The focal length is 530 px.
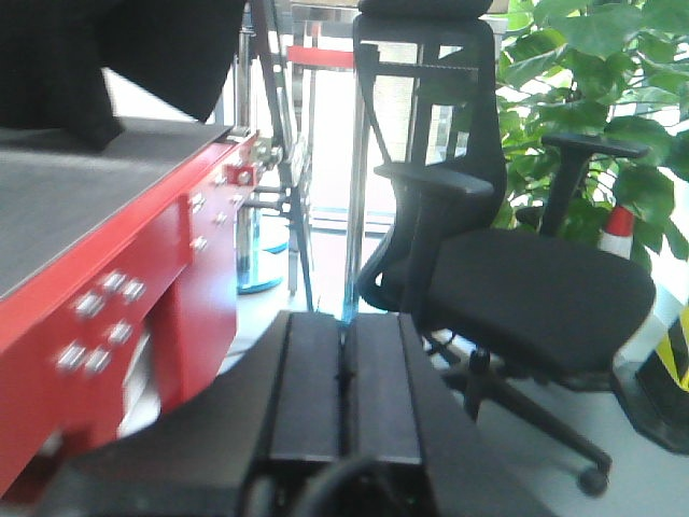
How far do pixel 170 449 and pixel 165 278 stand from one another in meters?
0.490

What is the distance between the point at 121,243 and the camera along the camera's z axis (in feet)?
1.409

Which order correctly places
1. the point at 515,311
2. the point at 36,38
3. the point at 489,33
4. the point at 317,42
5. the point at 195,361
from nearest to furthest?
the point at 36,38 < the point at 195,361 < the point at 515,311 < the point at 489,33 < the point at 317,42

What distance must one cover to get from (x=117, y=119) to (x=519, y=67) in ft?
3.479

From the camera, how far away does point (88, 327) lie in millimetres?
383

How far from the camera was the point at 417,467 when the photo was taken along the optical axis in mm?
70

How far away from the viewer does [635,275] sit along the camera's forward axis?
114.4 centimetres

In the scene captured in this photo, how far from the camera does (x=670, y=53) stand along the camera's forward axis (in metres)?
1.336

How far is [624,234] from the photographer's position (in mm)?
1419

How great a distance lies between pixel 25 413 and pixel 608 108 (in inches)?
54.43

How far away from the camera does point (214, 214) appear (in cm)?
68.7

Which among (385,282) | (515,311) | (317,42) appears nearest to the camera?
(515,311)

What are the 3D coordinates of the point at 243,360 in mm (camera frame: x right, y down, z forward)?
(-17, 23, 96)

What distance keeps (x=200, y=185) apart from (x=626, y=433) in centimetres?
128.3

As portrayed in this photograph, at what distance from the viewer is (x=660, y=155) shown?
124.2 cm

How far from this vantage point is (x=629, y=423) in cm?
137.6

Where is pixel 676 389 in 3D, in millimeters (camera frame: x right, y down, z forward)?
(850, 392, 1320)

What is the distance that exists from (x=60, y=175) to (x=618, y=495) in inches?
49.58

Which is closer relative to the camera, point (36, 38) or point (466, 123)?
point (36, 38)

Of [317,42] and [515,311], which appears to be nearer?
[515,311]

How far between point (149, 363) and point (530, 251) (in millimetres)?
899

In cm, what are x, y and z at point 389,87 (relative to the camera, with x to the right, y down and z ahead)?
(12.3, -32.9, 120.3)
